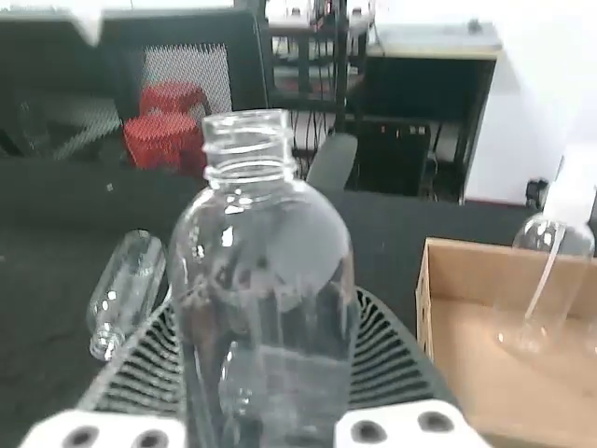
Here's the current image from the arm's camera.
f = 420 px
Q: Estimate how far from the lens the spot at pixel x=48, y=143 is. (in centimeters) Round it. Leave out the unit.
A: 66
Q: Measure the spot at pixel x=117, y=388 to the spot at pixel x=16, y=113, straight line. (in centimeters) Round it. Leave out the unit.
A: 70
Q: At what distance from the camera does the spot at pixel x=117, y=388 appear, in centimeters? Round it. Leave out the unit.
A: 10
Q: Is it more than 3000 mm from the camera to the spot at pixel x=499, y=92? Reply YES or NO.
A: NO
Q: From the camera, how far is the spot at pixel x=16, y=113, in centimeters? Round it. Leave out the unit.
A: 64
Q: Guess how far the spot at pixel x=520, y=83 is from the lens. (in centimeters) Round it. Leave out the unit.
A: 136
